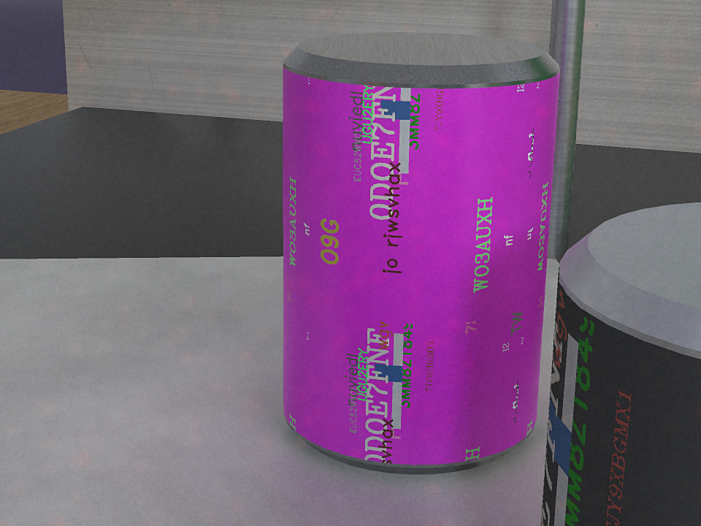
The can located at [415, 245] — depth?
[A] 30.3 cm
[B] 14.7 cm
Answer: [A] 30.3 cm
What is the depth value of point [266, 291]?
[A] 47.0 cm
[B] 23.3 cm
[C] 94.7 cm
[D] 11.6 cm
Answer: [A] 47.0 cm
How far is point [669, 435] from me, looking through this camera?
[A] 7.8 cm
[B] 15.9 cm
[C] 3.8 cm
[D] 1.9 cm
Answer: [B] 15.9 cm
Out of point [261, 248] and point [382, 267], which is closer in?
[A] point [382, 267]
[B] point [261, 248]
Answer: [A] point [382, 267]
